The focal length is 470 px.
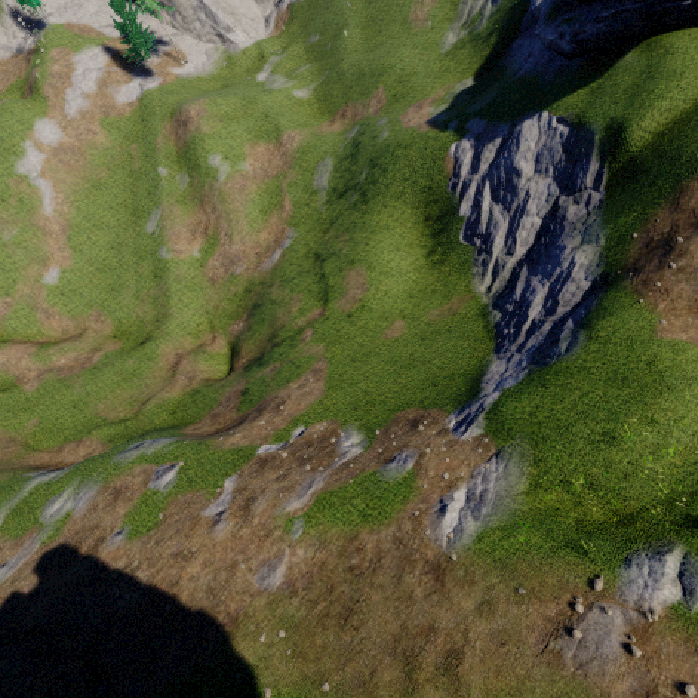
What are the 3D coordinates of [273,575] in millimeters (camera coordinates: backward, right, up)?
(-19403, -3056, -9361)

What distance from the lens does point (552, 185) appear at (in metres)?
28.9

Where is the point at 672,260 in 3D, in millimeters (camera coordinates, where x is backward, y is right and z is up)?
(-20492, 14400, 3911)

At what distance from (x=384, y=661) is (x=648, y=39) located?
114 feet

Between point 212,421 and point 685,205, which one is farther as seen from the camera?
point 212,421

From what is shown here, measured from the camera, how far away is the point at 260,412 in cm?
3081

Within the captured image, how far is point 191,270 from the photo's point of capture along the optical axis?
4783 centimetres

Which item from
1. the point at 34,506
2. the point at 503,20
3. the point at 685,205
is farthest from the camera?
the point at 503,20

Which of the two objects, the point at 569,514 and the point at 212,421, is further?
the point at 212,421

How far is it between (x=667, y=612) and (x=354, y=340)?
2358 cm

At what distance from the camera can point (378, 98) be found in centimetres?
4758

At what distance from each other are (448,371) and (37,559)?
23.9 metres

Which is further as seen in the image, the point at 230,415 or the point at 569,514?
the point at 230,415

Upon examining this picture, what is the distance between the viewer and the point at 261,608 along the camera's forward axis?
18534mm

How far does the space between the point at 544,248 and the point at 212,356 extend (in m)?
28.6

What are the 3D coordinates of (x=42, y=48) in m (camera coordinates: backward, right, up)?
(-60.47, -36.93, 36.26)

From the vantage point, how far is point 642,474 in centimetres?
1616

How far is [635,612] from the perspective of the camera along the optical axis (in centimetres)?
1294

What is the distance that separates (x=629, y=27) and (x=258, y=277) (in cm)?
3259

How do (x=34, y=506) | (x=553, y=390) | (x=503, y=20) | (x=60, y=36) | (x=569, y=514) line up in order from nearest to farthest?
(x=569, y=514) → (x=553, y=390) → (x=34, y=506) → (x=503, y=20) → (x=60, y=36)

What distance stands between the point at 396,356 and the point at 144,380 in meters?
23.2

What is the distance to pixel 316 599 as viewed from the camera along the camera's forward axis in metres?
18.0

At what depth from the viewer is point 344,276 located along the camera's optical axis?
37458mm
